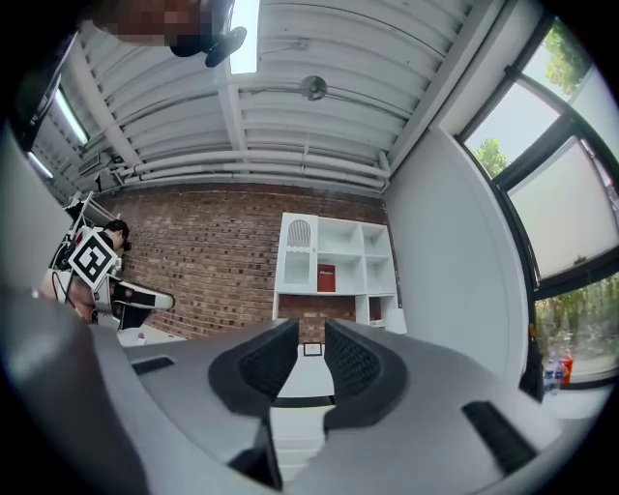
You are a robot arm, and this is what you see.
the point at (229, 206) depth (from camera) (meters): 1.58
camera-nearest of the point at (367, 315) and the point at (414, 299): point at (367, 315)
the point at (296, 308) vs the point at (293, 180) nearer: point at (296, 308)
